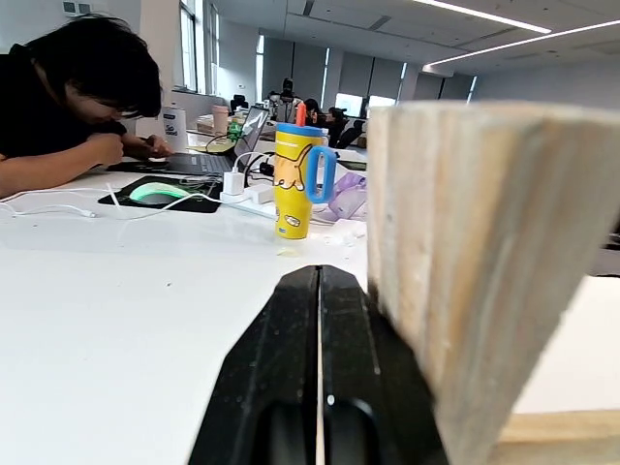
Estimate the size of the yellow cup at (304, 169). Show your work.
Actual span ≈ 20.6 cm
Opposite edges: (301, 238), (307, 127)
Span in the image = √((307 − 301)² + (238 − 127)²) = 111 px
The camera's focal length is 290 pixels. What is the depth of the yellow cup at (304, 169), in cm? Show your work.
Depth = focal length × actual span ÷ span in the image = 290 × 20.6 ÷ 111 = 53.8 cm
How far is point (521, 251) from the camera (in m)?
0.05
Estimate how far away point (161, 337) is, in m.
0.30
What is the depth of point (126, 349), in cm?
28.2
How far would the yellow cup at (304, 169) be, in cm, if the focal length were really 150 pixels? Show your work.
Depth = focal length × actual span ÷ span in the image = 150 × 20.6 ÷ 111 = 27.8 cm
